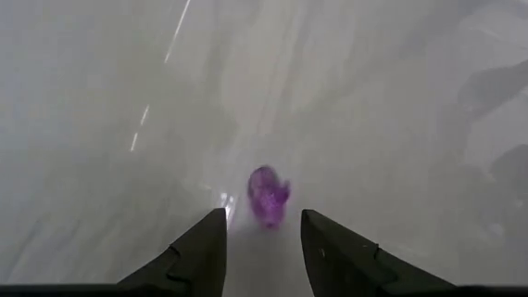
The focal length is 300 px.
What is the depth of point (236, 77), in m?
0.131
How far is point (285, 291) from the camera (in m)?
0.121
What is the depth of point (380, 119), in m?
0.146
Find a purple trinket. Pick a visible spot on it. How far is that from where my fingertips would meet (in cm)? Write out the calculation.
Where the fingertips would meet: pixel (265, 222), depth ≈ 11.0 cm
Purple trinket: pixel (268, 196), depth ≈ 12.6 cm
Ahead = object depth − fingertip depth = 12.6 − 11.0 = 1.6 cm
Right of the fingertips ≈ 0.2 cm
Down from the fingertips ≈ -0.8 cm
Straight-line distance = √(ahead² + right² + down²) = √(1.6² + 0.2² + (-0.8)²) = 1.8 cm
